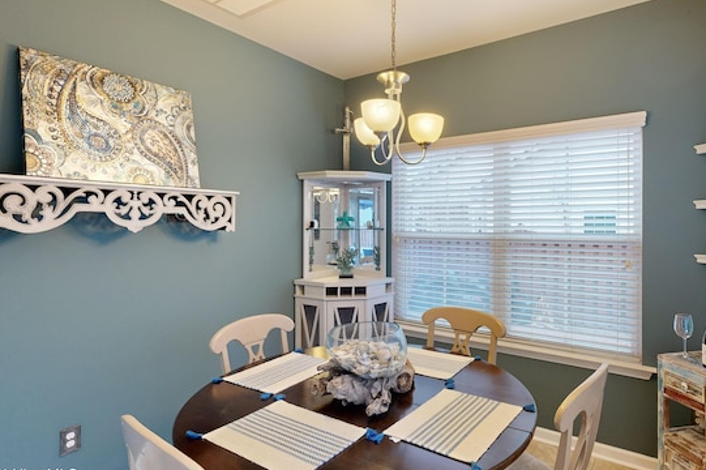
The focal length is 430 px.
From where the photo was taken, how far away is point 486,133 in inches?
115

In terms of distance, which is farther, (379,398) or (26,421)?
(26,421)

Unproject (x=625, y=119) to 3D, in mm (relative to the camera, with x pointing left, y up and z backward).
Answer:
(-1587, 671, -2360)

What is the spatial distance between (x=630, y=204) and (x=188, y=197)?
2.58 meters

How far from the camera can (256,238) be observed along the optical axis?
3059 millimetres

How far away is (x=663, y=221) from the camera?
2.30 meters

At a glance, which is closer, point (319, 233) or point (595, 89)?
point (595, 89)

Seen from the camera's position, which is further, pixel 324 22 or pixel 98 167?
pixel 324 22

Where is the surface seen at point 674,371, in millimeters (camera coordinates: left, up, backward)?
(-1586, -673, -2028)

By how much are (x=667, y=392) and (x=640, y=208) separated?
1.00 meters

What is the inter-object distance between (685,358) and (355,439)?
1.81m

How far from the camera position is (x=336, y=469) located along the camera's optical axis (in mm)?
1174

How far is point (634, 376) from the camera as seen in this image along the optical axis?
2.40m

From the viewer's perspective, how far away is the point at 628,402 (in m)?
2.45

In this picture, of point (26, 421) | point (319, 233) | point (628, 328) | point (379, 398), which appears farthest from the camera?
point (319, 233)

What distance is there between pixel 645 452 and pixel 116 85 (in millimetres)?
3570

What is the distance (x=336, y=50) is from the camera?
3130 mm

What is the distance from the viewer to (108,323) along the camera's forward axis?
2331 millimetres

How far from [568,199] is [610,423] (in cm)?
138

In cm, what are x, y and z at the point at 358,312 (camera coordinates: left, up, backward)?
(-4, -57, -318)

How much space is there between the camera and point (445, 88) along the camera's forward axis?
3.13 metres

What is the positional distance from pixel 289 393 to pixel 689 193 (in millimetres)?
2314

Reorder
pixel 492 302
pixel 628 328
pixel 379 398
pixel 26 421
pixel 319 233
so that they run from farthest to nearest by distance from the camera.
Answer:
pixel 319 233 → pixel 492 302 → pixel 628 328 → pixel 26 421 → pixel 379 398
